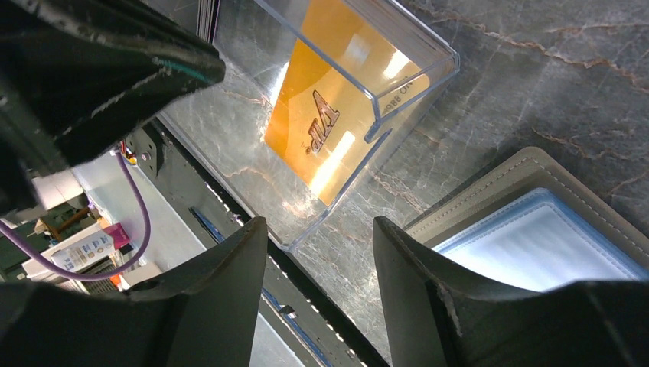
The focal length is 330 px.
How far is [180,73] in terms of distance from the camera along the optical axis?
0.461 feet

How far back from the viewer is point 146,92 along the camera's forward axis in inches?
5.45

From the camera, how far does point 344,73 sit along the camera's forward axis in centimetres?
12.1

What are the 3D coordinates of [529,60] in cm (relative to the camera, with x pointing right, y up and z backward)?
(7.0, 4.2, -11.2)

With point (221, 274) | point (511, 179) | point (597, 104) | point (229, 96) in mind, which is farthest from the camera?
point (229, 96)

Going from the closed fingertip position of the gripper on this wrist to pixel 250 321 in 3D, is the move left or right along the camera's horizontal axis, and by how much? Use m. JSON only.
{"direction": "left", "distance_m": 0.023}

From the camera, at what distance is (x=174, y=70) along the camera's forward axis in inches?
5.38

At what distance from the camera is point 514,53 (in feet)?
0.373

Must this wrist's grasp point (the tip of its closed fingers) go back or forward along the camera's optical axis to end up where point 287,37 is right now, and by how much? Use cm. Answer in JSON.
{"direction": "forward", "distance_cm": 2.7}

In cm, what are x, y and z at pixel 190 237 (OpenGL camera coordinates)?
(-17.5, -6.9, -43.4)

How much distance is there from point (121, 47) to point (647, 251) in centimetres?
19.1

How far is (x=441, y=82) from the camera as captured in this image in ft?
0.416

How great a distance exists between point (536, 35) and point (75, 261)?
0.794m

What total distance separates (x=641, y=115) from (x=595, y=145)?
0.047ft

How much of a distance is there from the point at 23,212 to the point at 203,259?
67mm

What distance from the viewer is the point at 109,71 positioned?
117mm

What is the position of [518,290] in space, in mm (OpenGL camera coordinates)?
(39, -21, -66)

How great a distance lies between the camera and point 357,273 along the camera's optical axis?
23.5cm

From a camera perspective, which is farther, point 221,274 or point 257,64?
point 257,64

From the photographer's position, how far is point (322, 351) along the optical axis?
0.336 meters

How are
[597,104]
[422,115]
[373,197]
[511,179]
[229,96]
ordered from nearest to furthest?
[597,104], [511,179], [422,115], [373,197], [229,96]

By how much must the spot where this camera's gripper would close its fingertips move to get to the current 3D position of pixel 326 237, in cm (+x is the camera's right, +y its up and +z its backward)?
(0.4, -2.1, -9.0)

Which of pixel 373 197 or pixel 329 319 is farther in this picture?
pixel 329 319

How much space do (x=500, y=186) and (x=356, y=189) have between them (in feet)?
0.272

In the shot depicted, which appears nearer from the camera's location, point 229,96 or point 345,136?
point 345,136

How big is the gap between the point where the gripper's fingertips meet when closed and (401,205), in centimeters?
5.3
